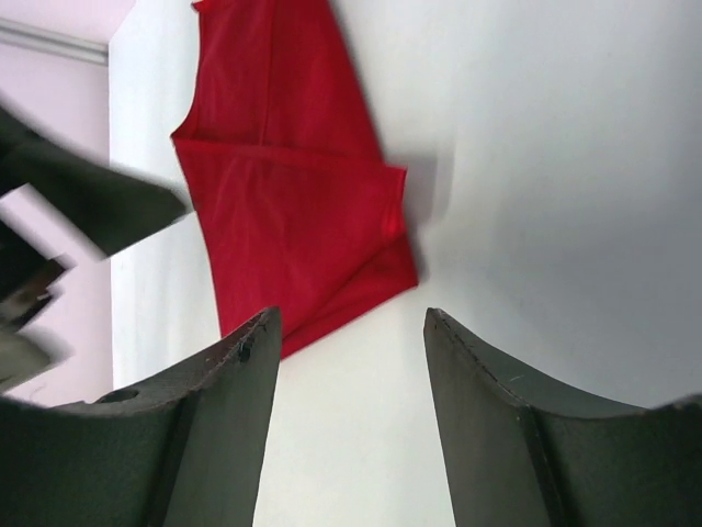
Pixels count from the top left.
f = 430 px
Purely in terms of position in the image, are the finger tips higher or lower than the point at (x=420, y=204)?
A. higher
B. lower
B
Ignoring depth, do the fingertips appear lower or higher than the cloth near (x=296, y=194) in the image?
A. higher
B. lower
B
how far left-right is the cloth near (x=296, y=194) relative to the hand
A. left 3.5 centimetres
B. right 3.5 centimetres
A
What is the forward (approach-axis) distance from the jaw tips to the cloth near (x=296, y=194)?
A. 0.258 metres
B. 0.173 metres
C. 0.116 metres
C
